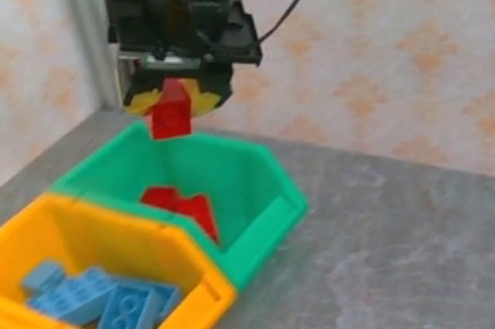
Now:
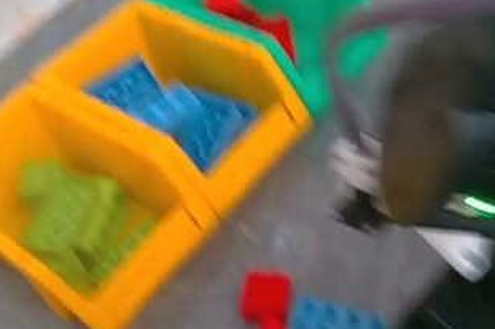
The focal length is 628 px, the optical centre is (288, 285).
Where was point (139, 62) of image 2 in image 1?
[53, 254]
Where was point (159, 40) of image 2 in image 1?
[73, 230]
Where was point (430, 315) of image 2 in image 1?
moved
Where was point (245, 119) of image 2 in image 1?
[166, 301]
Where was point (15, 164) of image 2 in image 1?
out of view
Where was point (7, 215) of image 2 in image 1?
out of view
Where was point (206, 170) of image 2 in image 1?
out of view
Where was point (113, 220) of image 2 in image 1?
out of view
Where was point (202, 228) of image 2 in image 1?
out of view
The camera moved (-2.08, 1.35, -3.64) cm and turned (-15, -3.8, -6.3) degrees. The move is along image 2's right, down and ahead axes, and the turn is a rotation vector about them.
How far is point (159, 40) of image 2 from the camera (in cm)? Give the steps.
Same point in image 1: (73, 230)
Lens distortion: small
Corrected for the turn = (73, 230) rotated by (15, 3.8, 6.3) degrees = (123, 37)
Disparity in x = 123 - 159 = -36 px
Pixels from centre = 123 - 288 = -165 px
Depth = (focal length × move right - pixels from centre × move ahead) / disparity = (628 × (-2.08) - (-165) × (-3.64)) / (-36) = (-1306.24 - 600.6) / (-36) = -1906.84 / (-36) = 53.0 cm
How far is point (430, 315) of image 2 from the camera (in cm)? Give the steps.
Same point in image 1: it moved, so can't triangulate
Estimated depth ≈ 25.9 cm
